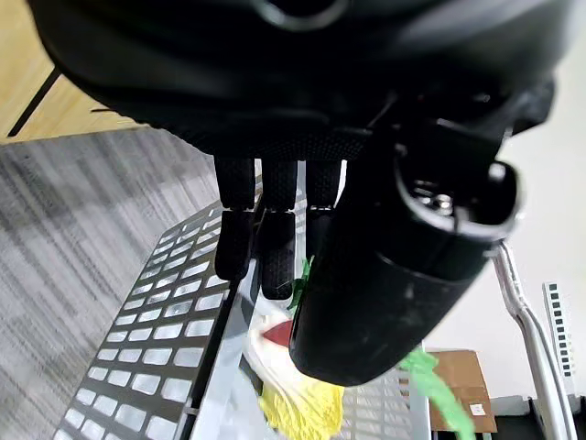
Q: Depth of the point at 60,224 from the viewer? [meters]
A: 0.663
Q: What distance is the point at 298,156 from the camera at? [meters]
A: 0.086
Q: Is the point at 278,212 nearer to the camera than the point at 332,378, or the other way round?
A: point at 332,378
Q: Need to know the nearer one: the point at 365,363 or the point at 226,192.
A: point at 365,363
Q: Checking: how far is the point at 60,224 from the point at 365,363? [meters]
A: 0.845
